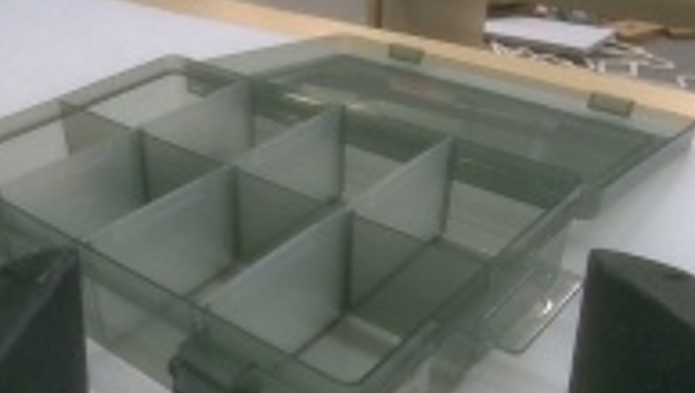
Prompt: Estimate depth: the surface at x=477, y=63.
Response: 524 mm

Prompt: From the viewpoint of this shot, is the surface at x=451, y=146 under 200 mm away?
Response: Nope

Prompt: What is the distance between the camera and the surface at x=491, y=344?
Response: 202 mm

